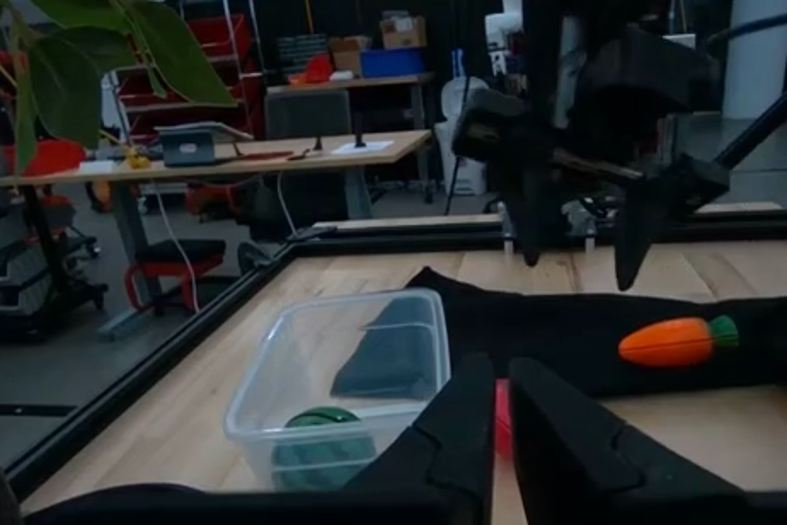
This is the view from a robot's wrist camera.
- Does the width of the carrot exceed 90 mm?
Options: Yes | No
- No
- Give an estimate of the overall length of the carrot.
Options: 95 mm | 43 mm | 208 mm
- 95 mm
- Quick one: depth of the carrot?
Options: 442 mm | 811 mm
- 442 mm
